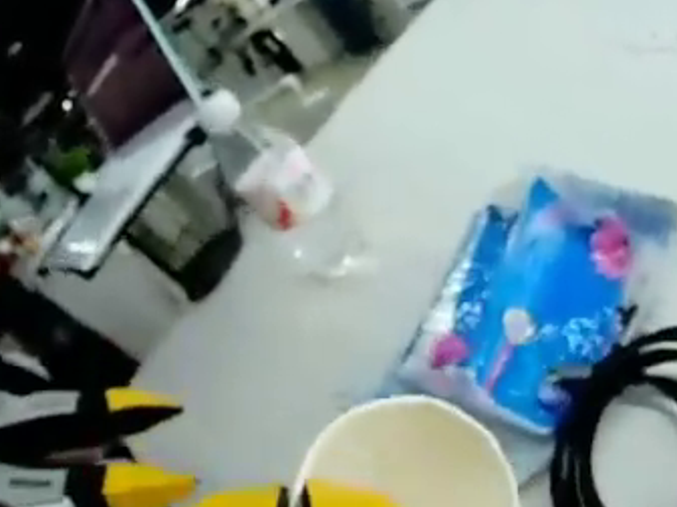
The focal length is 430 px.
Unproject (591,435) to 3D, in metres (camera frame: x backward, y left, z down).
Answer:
(-0.151, -0.114, 0.075)

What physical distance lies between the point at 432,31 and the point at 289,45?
3.556 m

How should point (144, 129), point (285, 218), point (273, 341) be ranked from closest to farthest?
point (285, 218), point (273, 341), point (144, 129)

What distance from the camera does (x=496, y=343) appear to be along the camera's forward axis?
20.2 centimetres

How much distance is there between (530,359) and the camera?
196 mm

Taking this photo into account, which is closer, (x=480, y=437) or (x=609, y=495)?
(x=480, y=437)

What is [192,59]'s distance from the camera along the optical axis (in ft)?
13.866

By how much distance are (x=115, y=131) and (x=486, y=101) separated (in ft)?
1.925

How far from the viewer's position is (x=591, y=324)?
0.636 feet

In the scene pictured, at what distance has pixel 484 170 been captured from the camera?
1.158 feet

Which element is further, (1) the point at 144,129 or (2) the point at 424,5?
(2) the point at 424,5

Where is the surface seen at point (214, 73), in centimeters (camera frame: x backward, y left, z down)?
(-426.5, 129.1, -201.1)

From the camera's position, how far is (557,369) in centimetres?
18.7

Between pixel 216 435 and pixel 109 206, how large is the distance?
1.080ft

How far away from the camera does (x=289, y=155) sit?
307mm

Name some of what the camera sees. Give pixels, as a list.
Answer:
- coiled black cable (663, 453)
- paper cup (405, 499)

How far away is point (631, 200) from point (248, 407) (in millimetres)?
307

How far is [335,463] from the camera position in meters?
0.106
